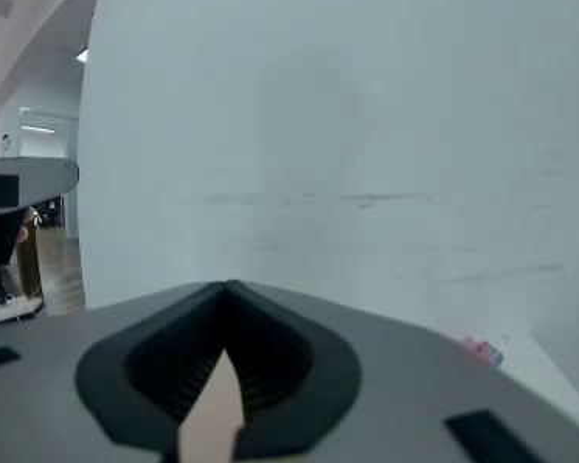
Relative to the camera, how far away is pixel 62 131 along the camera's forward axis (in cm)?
278.9

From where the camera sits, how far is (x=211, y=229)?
21.09 inches

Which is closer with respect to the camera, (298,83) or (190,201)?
(298,83)

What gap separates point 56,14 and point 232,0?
54.57 inches

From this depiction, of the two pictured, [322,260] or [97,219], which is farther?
[97,219]

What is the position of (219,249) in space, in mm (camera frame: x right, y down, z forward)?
(-159, 46, 541)

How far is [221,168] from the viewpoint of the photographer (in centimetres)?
49.8

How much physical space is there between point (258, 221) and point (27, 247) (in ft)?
6.775

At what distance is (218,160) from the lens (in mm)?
496

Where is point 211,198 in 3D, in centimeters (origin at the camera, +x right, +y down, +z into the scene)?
(-17.7, -7.3, 52.0)

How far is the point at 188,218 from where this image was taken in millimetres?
547

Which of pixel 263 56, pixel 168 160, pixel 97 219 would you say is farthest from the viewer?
pixel 97 219

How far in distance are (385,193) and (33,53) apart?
8.031 ft

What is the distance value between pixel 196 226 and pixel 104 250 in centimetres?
44.4

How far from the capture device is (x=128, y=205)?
602 millimetres

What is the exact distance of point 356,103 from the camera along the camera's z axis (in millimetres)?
405

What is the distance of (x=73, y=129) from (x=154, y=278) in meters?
4.745

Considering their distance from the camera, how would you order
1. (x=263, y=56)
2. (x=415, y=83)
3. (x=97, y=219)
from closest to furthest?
(x=415, y=83) → (x=263, y=56) → (x=97, y=219)

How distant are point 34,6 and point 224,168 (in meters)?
2.400

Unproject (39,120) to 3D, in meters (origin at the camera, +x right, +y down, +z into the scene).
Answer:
(-4.378, -1.722, 2.303)

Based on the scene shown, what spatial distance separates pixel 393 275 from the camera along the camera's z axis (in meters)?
0.457

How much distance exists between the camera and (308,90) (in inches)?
16.47

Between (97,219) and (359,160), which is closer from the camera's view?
(359,160)
